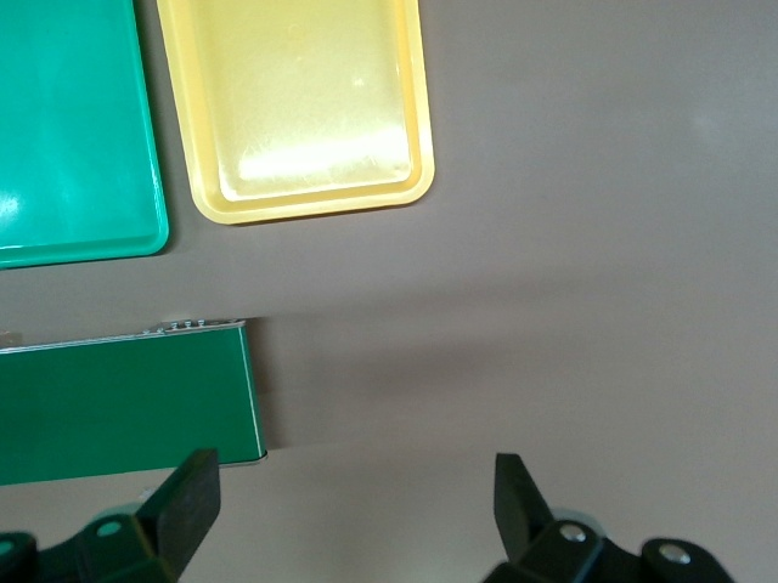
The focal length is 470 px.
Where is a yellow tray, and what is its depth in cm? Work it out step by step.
Pixel: (300, 94)
Edge pixels: (178, 114), (426, 88)
Apparent size = sqrt((426 - 178)^2 + (114 - 88)^2) = 249 px
Physical size ≈ 26.4 cm
Distance from the camera = focal length * physical size / apparent size = 470 * 26.4 / 249 = 49.8 cm
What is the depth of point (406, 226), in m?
0.540
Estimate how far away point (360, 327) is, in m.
0.558
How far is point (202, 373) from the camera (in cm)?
49.9
